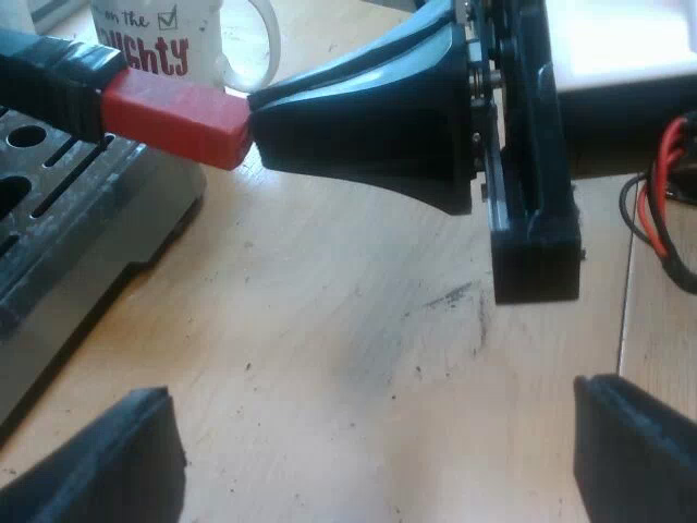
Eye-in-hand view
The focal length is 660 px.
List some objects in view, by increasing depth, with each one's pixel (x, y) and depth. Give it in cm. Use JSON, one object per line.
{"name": "metal drip tray", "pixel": [75, 216], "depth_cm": 30.7}
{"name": "white mug", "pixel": [172, 38], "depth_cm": 41.0}

